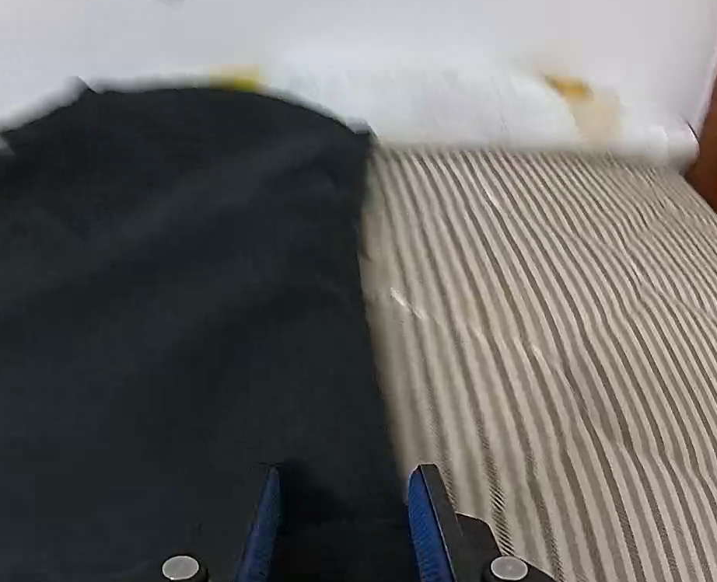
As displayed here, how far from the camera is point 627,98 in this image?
32.9 centimetres

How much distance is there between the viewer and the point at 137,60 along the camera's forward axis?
0.980ft

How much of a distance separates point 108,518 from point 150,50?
31.4cm

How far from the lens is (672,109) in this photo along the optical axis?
357mm

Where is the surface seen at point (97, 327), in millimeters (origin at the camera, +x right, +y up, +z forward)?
(-98, -11, 163)

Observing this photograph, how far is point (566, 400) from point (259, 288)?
0.131m

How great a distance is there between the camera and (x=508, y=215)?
274 mm

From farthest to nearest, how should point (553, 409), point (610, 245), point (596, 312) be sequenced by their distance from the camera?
point (610, 245) → point (596, 312) → point (553, 409)

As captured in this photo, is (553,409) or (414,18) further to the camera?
(414,18)

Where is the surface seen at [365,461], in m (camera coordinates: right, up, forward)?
(0.002, -0.046, 0.126)

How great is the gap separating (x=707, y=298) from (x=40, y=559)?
333 mm

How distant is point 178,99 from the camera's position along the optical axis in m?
0.283

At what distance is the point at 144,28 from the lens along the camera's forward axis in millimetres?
284

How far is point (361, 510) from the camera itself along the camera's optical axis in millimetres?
113

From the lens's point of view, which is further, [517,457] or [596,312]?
[596,312]

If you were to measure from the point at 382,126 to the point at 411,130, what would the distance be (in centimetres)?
2.0

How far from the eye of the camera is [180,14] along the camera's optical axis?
0.283m

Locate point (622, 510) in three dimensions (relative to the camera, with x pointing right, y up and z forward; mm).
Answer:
(100, -78, 146)

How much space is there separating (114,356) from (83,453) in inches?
1.50

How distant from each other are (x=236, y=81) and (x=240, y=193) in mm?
131

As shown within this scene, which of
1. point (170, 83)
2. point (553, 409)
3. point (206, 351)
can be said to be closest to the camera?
point (206, 351)

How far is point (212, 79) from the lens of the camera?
1.011ft

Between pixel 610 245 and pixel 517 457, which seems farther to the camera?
pixel 610 245
